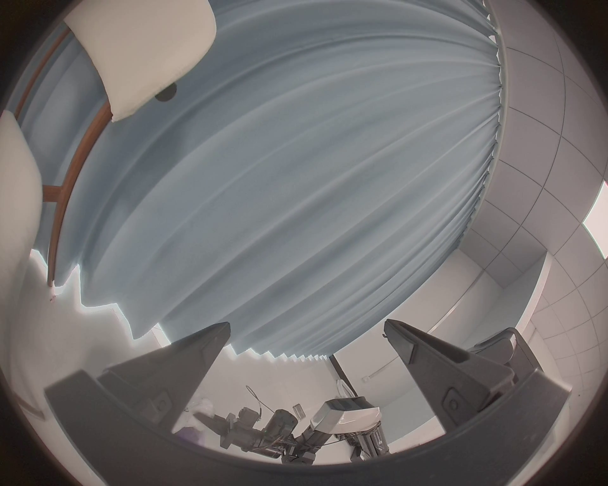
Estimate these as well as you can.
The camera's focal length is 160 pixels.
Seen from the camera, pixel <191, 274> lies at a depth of 0.34 m.
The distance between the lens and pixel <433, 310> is 1.81 m.
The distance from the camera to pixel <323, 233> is 0.48 m.
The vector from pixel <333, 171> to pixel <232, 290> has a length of 0.44 m.
